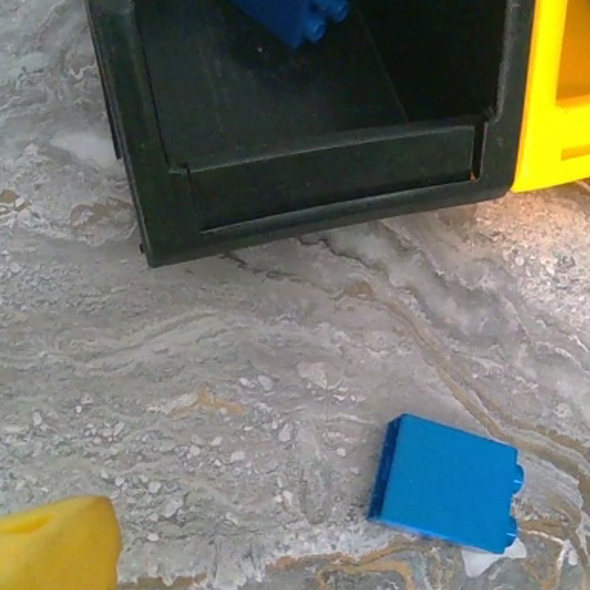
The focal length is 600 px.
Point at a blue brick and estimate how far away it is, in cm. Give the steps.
Location: (448, 483)
Edge pixels: (379, 465), (510, 498)
Size in pixels = √((510 - 379)² + (498 - 465)²) = 135 px
Actual size ≈ 4.0 cm
Distance = focal length × actual size / size in pixels = 600 × 4.0 / 135 = 17.8 cm
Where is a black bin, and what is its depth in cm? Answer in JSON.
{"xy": [219, 120], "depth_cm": 21.5}
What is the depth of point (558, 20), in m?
0.176
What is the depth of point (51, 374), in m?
0.174
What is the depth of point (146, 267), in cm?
19.3
